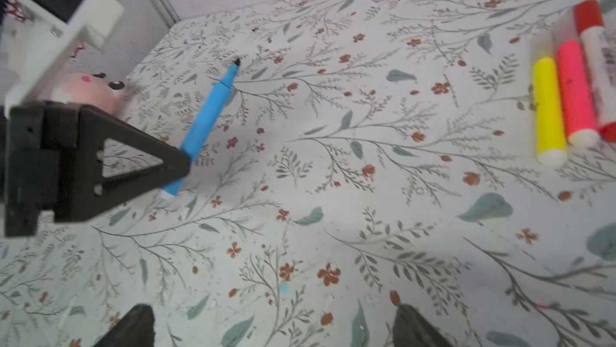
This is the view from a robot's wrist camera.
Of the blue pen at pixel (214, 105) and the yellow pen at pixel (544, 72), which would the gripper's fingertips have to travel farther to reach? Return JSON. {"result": "yellow pen"}
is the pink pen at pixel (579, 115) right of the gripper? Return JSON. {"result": true}
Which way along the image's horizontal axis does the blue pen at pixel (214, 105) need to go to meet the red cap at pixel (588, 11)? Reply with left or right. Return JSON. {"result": "right"}
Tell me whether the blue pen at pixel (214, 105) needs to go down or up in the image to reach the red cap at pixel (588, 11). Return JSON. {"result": "up"}
